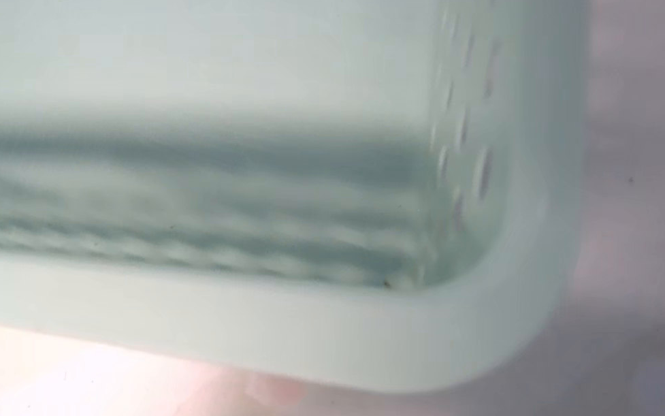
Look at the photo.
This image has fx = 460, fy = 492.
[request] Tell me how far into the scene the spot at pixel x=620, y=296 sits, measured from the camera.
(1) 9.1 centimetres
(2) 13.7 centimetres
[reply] (2)
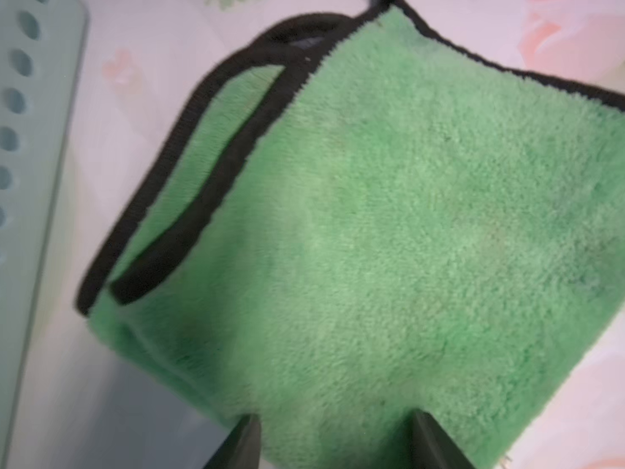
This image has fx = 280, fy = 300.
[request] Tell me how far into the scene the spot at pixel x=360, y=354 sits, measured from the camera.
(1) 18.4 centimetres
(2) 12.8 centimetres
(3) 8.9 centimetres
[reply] (3)
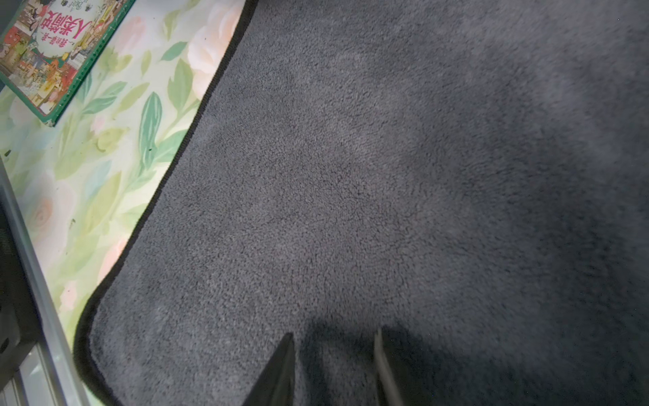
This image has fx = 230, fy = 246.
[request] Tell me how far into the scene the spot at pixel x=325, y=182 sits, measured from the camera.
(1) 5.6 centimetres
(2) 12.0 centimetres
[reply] (2)
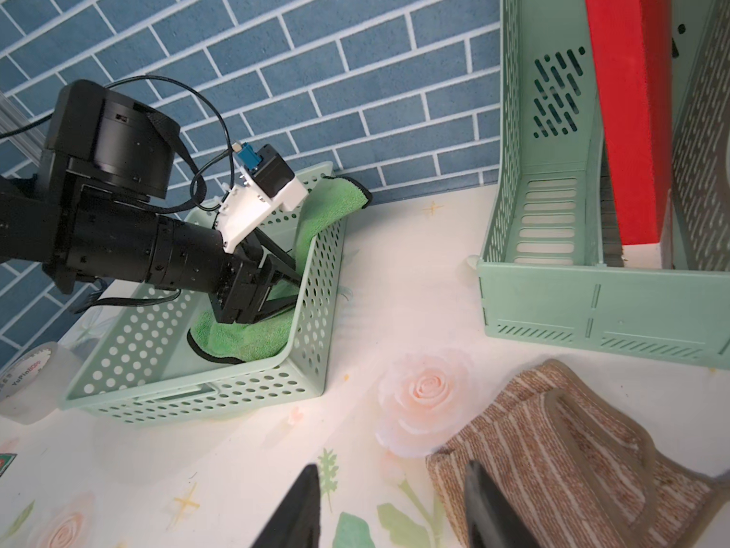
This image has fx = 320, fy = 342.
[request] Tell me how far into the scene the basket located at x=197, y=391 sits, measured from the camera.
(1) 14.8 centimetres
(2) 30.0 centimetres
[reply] (2)
